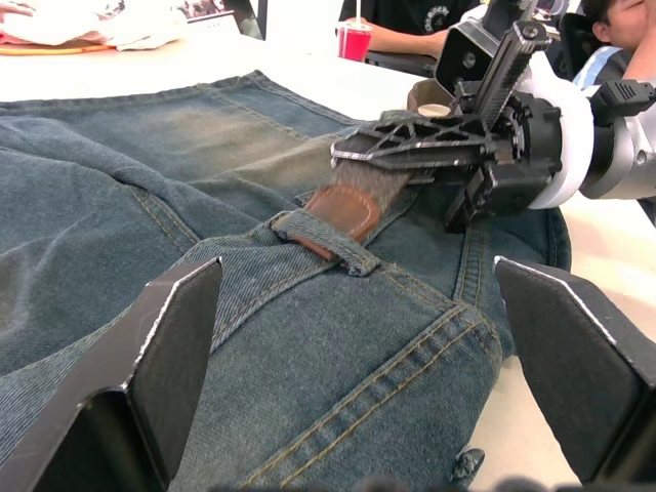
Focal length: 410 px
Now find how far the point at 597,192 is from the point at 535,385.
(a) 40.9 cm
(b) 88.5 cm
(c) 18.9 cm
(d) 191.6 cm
c
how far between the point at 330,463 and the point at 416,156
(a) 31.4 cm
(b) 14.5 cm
b
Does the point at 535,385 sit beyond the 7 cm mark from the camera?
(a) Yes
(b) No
a
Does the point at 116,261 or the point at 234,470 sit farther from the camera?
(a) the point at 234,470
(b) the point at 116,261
b
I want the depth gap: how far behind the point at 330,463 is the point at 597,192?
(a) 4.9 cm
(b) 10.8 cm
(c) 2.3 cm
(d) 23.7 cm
b
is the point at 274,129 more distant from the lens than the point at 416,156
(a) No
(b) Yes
b
